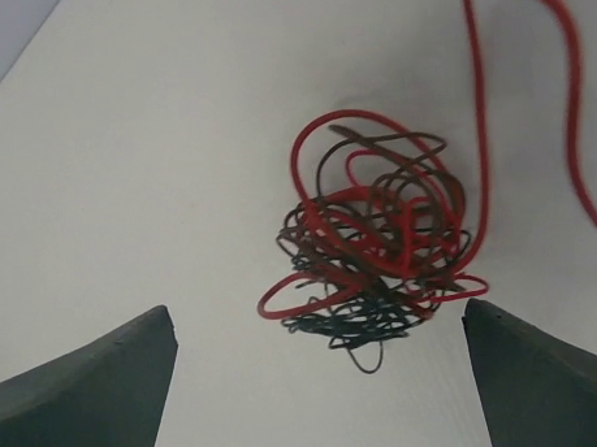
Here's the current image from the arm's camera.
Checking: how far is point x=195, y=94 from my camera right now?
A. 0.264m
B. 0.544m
A. 0.264m
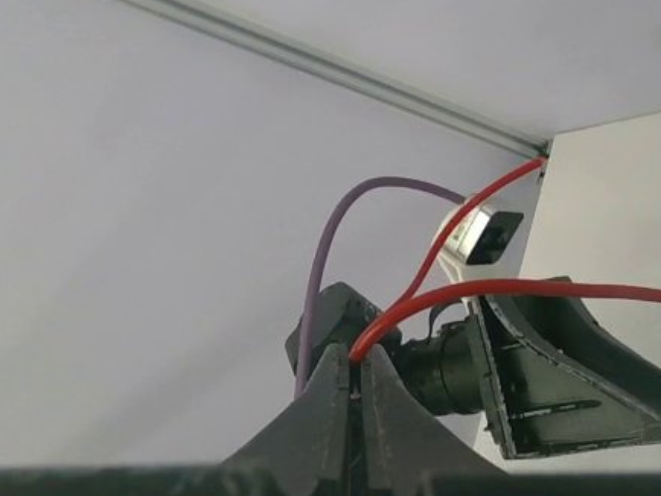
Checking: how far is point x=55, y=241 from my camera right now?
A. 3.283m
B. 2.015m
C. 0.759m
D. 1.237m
C. 0.759m
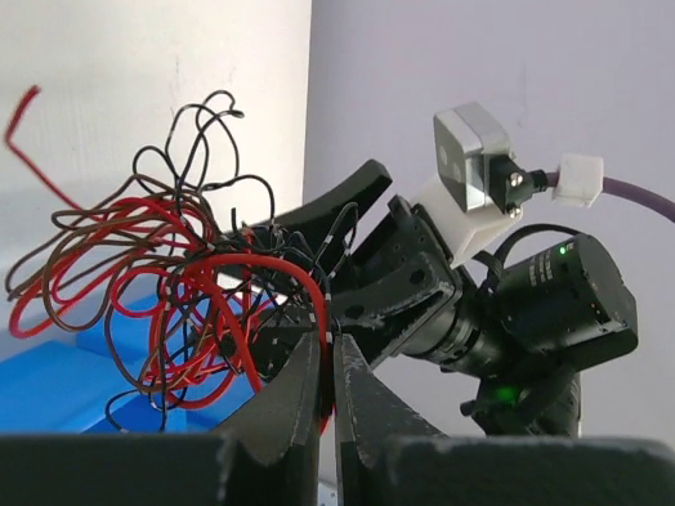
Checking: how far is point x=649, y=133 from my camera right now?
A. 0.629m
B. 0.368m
A. 0.629m
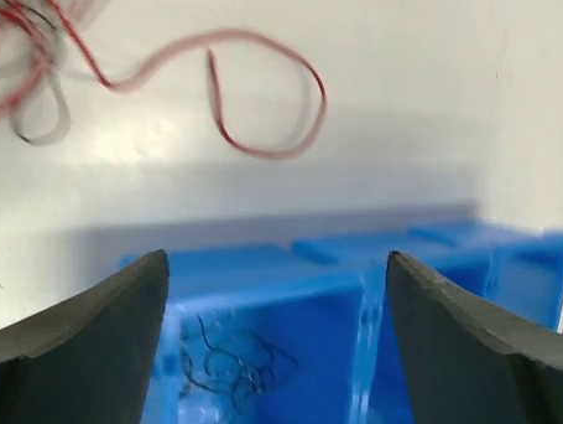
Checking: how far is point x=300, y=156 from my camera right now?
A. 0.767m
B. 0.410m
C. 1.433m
B. 0.410m
